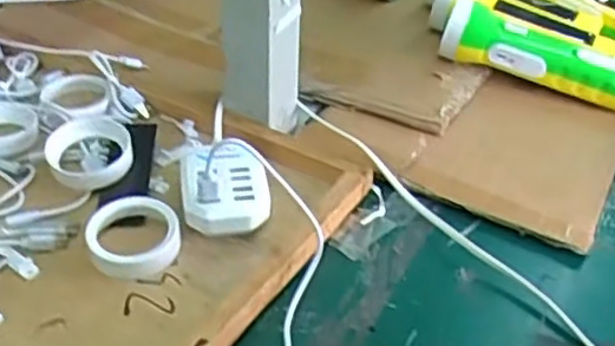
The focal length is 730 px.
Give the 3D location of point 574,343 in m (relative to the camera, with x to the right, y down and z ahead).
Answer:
(0.152, 0.097, 0.414)

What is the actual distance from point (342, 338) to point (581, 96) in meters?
0.33

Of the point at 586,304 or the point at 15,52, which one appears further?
the point at 15,52

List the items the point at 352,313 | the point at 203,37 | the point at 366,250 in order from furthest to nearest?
the point at 203,37 > the point at 366,250 > the point at 352,313

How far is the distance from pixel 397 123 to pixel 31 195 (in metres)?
0.27

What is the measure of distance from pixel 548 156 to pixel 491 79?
3.99 inches

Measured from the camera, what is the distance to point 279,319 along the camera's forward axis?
16.37 inches

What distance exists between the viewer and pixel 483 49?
23.81 inches

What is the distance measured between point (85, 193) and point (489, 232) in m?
0.27

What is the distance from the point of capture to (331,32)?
68.2 centimetres

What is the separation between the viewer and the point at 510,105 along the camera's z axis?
1.970 feet

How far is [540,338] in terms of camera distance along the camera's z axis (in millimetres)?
418

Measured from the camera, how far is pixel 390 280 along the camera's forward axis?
1.451ft

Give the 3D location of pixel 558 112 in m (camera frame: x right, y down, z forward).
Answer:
(0.209, -0.050, 0.600)

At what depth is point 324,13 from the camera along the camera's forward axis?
0.71m

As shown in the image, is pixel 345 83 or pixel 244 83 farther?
pixel 345 83

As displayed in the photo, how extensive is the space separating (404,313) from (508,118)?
23.0 centimetres

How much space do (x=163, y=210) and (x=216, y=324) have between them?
0.322 feet

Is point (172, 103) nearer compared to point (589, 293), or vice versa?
point (589, 293)

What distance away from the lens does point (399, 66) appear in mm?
613

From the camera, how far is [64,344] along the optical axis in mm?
384

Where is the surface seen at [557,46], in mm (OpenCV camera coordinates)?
(212, -107, 613)

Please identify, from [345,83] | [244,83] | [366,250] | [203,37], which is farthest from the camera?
[203,37]
